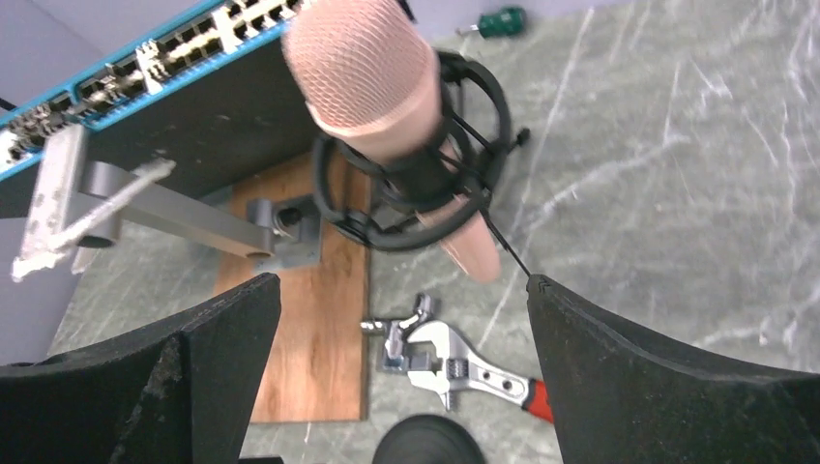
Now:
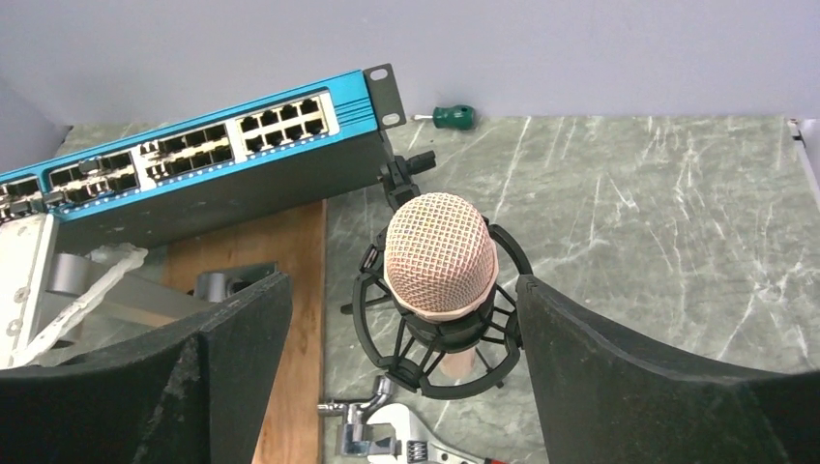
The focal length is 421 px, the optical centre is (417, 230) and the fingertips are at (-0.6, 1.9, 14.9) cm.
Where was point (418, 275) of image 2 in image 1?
[323, 73]
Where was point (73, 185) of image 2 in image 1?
[95, 95]
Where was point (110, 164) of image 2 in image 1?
[122, 72]
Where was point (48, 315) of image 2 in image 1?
[80, 210]
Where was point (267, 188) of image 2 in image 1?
[283, 97]
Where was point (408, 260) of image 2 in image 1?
[309, 54]
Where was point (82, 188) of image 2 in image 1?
[103, 98]
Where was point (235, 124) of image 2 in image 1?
[222, 14]
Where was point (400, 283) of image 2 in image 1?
[319, 97]
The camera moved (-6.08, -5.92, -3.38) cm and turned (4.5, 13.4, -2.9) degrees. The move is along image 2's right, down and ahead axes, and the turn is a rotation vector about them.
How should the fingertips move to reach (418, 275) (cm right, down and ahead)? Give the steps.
Same point in image 1: (323, 73)
Lens distortion: small
Corrected for the turn = (323, 73) rotated by (-4.5, -13.4, 2.9) degrees = (224, 91)
Parallax in x = 224 - 418 = -194 px
Pixels from centre = 224 - 417 = -193 px
Depth = (focal length * move right - pixels from centre * move ahead) / parallax = (421 * (-6.08) - (-193) * (-3.38)) / (-194) = (-2559.68 - 652.34) / (-194) = -3212.02 / (-194) = 16.6 cm
Right of the camera = (x - centre x) * depth / focal length = (418 - 417) * 16.6 / 421 = 0.0 cm
Down from the camera = (y - centre y) * depth / focal length = (275 - 230) * 16.6 / 421 = 1.8 cm
Offset = (right, down, depth) - fingertips = (0.0, 1.8, 16.6) - (-0.6, 1.9, 14.9) = (0.6, -0.1, 1.7) cm
Between the fingers? maybe
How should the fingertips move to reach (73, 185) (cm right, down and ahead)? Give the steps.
Same point in image 1: (95, 95)
Lens distortion: small
Corrected for the turn = (95, 95) rotated by (-4.5, -13.4, 2.9) degrees = (-77, 80)
Parallax in x = -77 - 73 = -150 px
Pixels from centre = -77 - 417 = -494 px
Depth = (focal length * move right - pixels from centre * move ahead) / parallax = (421 * (-6.08) - (-494) * (-3.38)) / (-150) = (-2559.68 - 1669.72) / (-150) = -4229.4 / (-150) = 28.2 cm
Right of the camera ~ -23.4 cm
Down from the camera ~ -3.1 cm
Offset = (right, down, depth) - fingertips = (-23.4, -3.1, 28.2) - (-0.6, 1.9, 14.9) = (-22.8, -5.0, 13.3) cm
Between the fingers? no
